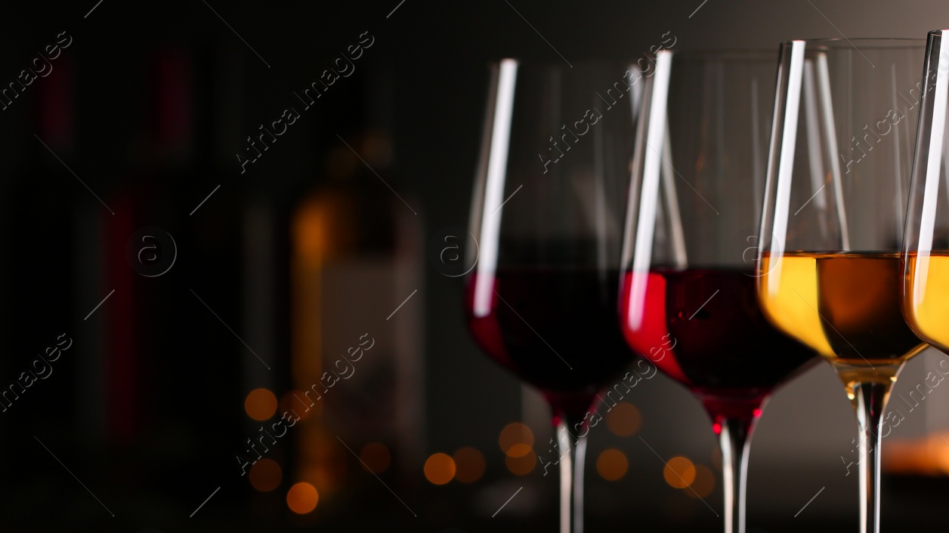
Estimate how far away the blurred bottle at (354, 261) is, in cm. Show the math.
Endpoints: (354, 74), (354, 492)
Physical span ≈ 22.5 cm
Span in pixels = 492 - 74 = 418 px
Focal length ≈ 3420 px
Depth = focal length * physical span / span in pixels = 3420 * 22.5 / 418 = 184.1 cm
